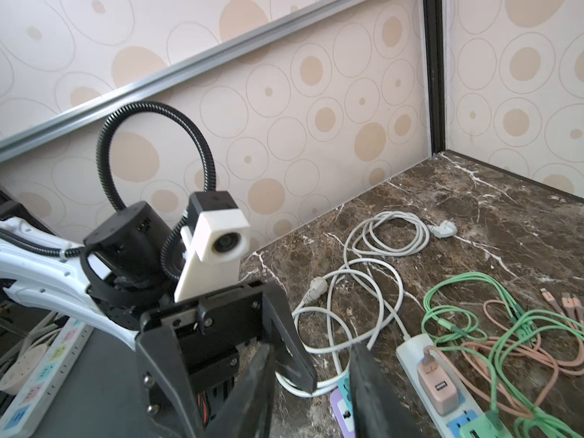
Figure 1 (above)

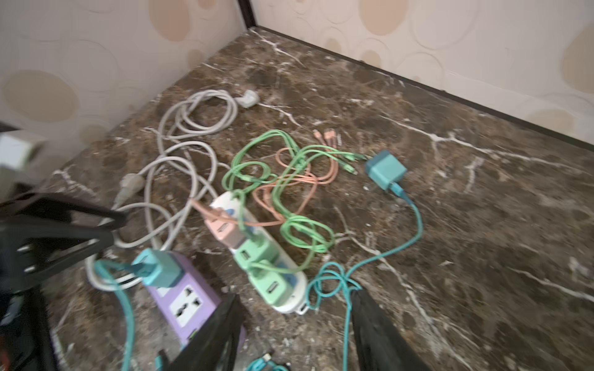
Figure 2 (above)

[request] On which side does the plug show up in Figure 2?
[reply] left
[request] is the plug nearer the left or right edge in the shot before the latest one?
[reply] right
